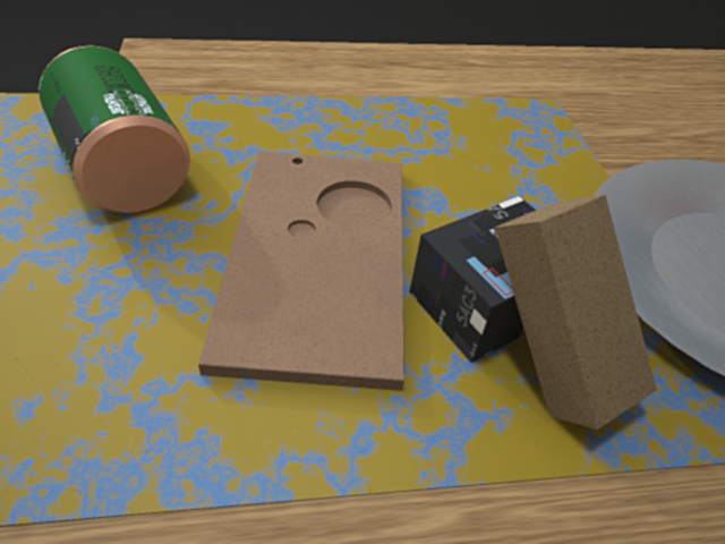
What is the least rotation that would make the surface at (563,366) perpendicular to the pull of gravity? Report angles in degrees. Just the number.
90
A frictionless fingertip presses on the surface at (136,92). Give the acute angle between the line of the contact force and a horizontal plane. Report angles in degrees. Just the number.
60
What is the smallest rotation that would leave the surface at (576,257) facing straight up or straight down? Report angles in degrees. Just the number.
46
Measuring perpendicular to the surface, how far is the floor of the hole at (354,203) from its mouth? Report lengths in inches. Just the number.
0.3
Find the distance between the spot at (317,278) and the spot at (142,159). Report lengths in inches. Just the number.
5.4
